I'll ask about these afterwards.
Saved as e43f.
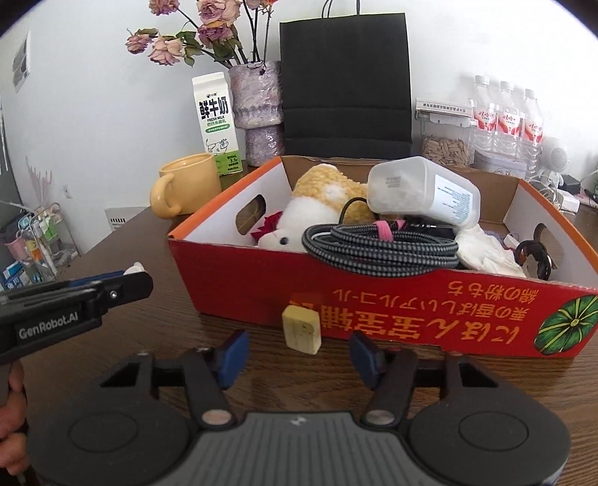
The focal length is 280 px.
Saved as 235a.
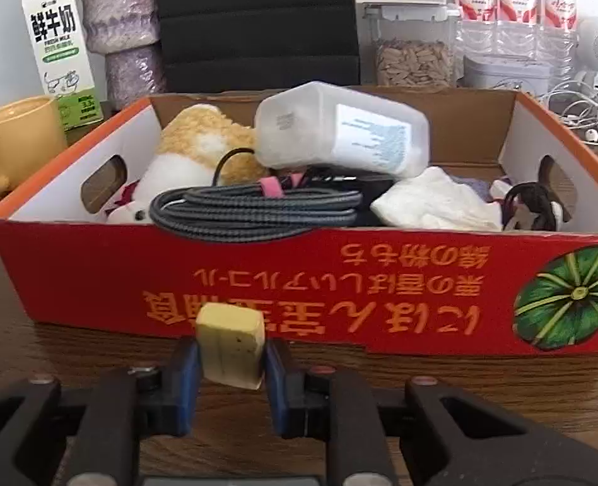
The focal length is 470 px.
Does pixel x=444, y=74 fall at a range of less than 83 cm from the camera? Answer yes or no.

Yes.

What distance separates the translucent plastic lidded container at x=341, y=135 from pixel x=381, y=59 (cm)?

Approx. 36.0 cm.

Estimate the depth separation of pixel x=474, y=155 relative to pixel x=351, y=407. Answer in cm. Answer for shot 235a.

Approx. 30.2 cm.

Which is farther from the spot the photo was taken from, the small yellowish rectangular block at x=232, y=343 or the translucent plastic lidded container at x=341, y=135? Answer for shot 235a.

The translucent plastic lidded container.

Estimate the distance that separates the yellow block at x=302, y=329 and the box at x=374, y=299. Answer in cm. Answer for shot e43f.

Approx. 4.8 cm.

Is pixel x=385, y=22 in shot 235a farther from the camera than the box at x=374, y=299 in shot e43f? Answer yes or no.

Yes.

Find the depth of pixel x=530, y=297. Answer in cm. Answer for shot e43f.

Approx. 11.7 cm.

